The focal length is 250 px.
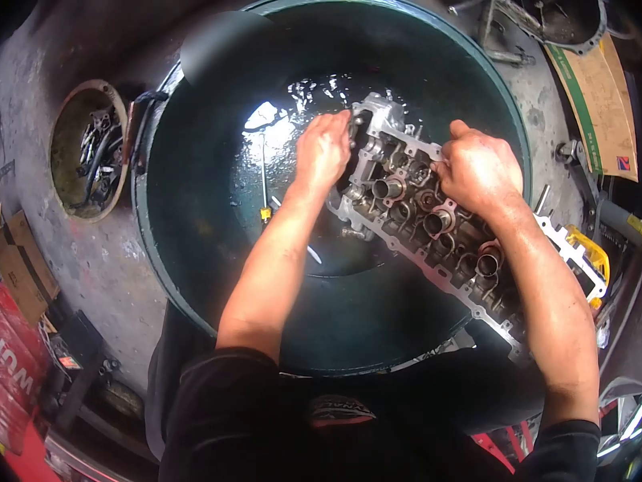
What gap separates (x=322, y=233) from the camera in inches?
21.79

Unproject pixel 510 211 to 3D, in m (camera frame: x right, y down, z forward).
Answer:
(0.197, -0.032, 0.200)

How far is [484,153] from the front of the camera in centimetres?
21.3

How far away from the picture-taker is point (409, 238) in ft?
1.232

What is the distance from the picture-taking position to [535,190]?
0.559 m

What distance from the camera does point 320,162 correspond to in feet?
1.097

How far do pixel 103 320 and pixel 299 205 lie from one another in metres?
0.935

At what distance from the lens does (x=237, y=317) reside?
0.274 meters

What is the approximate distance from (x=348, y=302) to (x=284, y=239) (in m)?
0.261

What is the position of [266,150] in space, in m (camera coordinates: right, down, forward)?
(-0.111, -0.184, 0.468)

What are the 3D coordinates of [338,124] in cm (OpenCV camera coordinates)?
(2.5, -16.8, 32.9)

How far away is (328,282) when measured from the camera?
0.602 metres

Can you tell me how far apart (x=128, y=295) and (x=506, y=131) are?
1034 millimetres

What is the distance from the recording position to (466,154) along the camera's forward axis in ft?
0.732

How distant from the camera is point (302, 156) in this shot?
0.361 metres

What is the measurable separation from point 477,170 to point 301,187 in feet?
0.776

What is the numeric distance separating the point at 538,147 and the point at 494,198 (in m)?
0.610
